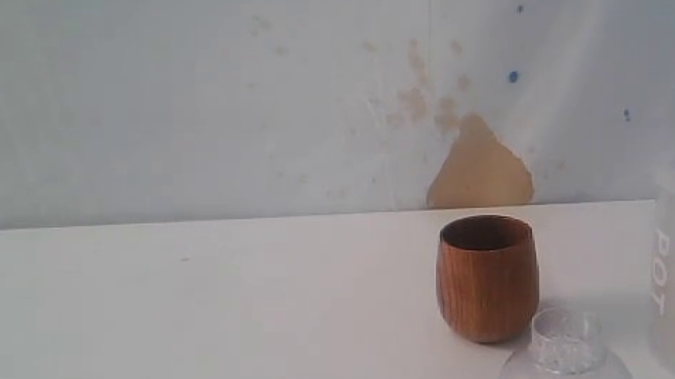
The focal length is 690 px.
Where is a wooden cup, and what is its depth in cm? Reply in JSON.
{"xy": [487, 280], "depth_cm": 47.2}
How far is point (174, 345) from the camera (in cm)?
52.7
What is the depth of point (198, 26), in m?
0.675
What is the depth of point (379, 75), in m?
0.701
